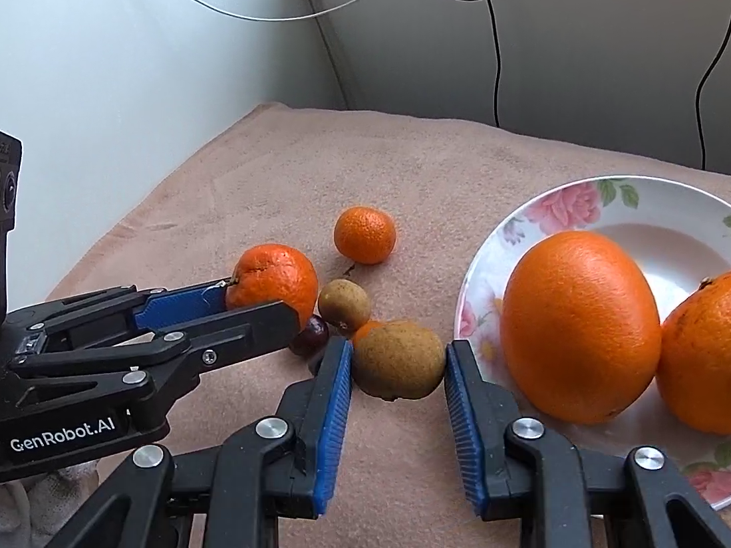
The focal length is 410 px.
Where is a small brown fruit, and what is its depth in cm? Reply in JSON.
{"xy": [400, 360], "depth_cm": 10.9}
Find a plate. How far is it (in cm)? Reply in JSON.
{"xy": [681, 233], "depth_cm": 18.4}
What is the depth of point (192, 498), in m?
0.062
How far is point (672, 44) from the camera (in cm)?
28.6
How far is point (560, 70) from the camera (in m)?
0.379
